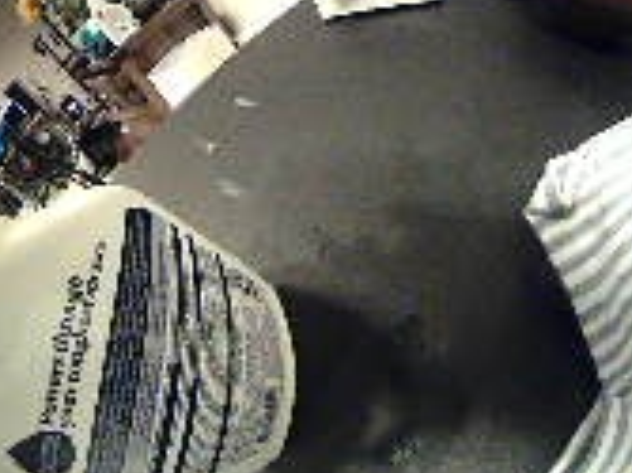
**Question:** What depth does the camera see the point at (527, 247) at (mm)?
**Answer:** From the viewpoint of this photo, the point at (527, 247) is 130 millimeters away.

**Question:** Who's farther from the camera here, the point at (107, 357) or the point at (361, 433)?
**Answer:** As for the point at (107, 357) and the point at (361, 433), the farther away is the point at (361, 433).

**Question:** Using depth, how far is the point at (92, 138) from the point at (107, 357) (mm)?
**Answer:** The point at (107, 357) lies at a distance from the point at (92, 138) of about 3365 millimeters.

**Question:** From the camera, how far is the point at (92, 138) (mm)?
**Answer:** The distance from the camera to the point at (92, 138) comes out to 2336 millimeters.

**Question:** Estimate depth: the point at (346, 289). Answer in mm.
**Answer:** Along the camera's viewing axis, the point at (346, 289) is 158 millimeters out.

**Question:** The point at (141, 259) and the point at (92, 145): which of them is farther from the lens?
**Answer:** In this photo, of the point at (141, 259) and the point at (92, 145), the more distant one is the point at (92, 145).

